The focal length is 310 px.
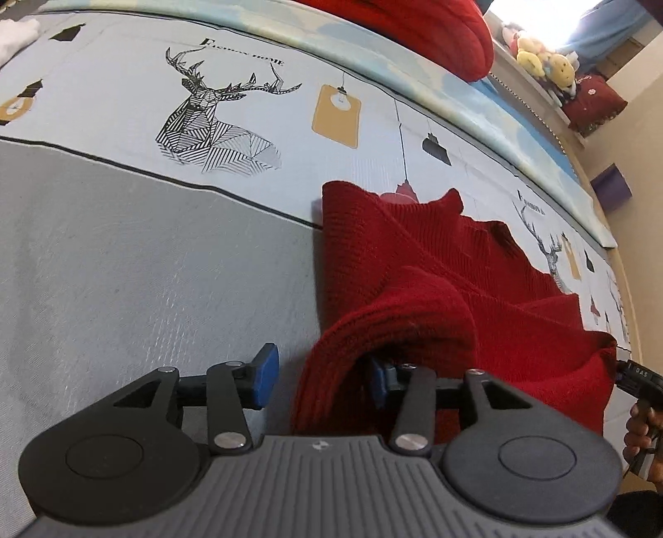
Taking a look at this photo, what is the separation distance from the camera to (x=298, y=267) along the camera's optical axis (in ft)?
0.776

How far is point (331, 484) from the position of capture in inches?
1.91

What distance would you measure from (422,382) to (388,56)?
0.649 meters

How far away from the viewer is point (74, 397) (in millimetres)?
132

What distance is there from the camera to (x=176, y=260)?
0.198 m

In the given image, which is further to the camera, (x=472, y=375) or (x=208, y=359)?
(x=208, y=359)

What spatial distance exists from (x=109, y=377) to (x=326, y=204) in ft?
0.663

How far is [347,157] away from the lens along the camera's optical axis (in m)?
0.316

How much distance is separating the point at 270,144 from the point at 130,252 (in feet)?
0.552

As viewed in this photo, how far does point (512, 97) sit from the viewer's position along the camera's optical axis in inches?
37.44

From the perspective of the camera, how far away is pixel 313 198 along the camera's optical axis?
27.2 cm

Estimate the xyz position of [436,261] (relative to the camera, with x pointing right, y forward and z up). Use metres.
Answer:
(0.100, 0.262, 0.014)

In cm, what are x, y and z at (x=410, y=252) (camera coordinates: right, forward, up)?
(7.1, 24.9, 2.1)

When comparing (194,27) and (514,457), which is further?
(194,27)

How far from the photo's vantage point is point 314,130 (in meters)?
0.314

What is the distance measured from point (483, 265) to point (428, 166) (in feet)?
0.514

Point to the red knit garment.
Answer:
(414, 290)

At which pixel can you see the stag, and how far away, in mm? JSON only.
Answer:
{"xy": [207, 124], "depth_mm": 258}

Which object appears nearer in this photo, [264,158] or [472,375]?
[472,375]
